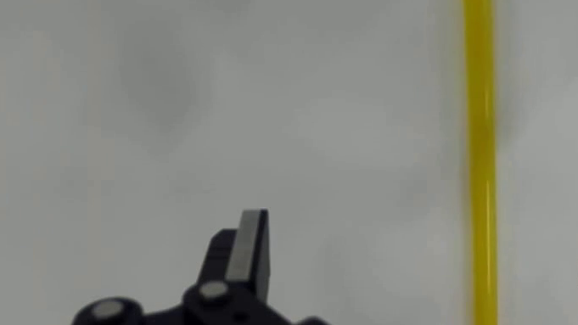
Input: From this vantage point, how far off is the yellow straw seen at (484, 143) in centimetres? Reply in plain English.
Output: Measured from the camera, the yellow straw seen at (484, 143) is 18.0 centimetres away.
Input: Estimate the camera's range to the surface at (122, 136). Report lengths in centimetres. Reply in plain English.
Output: In this image, the depth of the surface at (122, 136) is roughly 19.5 centimetres.
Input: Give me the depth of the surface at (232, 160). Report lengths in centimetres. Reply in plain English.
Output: Relative to the camera, the surface at (232, 160) sits at a depth of 19.4 centimetres.
